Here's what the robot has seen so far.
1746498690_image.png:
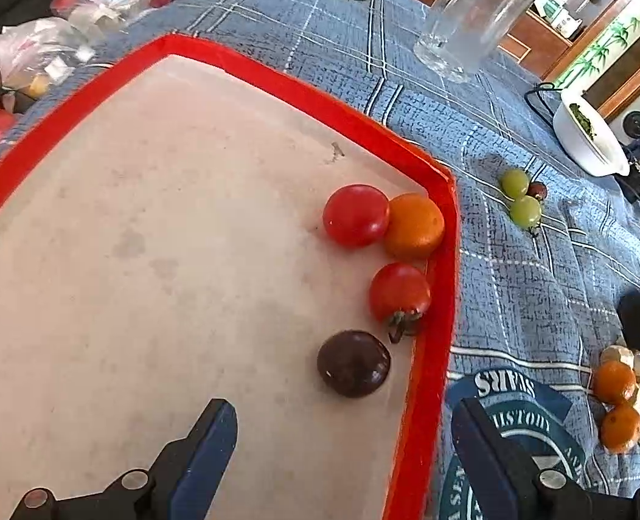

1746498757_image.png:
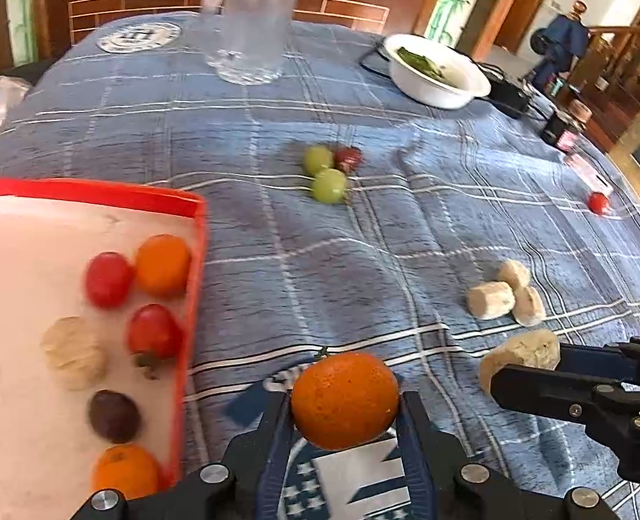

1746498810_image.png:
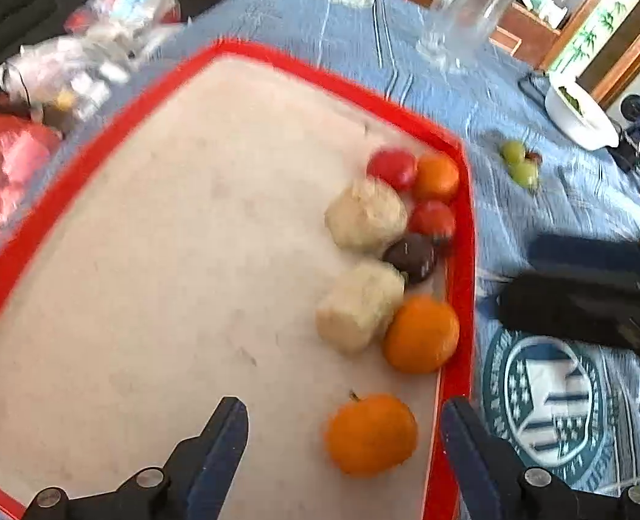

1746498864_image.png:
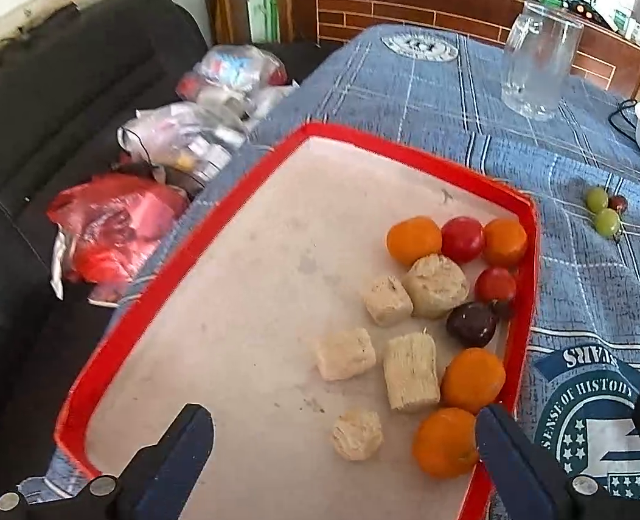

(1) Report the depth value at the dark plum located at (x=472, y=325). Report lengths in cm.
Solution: 19.7 cm
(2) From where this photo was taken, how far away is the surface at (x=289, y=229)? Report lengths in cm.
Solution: 26.4 cm
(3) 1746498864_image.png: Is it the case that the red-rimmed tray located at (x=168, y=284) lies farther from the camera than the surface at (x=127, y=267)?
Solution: No
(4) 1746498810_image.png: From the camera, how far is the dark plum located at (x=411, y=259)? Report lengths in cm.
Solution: 18.9 cm
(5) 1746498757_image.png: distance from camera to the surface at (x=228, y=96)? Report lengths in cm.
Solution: 36.7 cm
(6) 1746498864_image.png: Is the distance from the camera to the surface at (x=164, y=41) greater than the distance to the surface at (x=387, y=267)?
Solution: Yes
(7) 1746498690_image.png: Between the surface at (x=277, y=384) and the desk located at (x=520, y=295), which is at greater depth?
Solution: The desk located at (x=520, y=295)
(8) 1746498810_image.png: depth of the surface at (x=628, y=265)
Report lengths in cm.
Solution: 11.6 cm
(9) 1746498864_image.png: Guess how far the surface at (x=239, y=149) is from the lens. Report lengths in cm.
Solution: 33.1 cm
